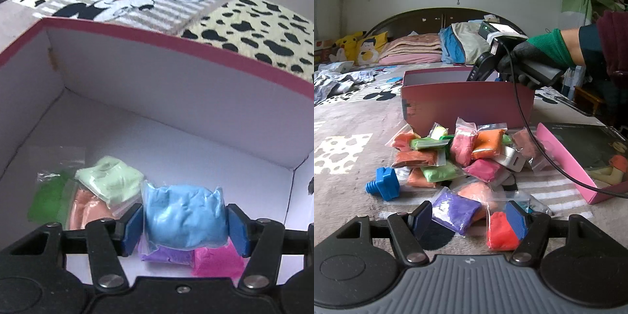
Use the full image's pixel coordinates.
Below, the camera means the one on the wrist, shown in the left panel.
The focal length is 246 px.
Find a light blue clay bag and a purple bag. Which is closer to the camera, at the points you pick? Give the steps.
Light blue clay bag: pixel (184, 216), depth ≈ 12.2 cm
Purple bag: pixel (166, 256), depth ≈ 17.1 cm
Compare the depths: 12.2 < 17.1
Answer: light blue clay bag
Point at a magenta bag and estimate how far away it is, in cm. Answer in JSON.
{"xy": [216, 262], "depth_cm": 17.0}
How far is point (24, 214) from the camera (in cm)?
18.8
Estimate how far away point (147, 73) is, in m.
0.196
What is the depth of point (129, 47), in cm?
17.9
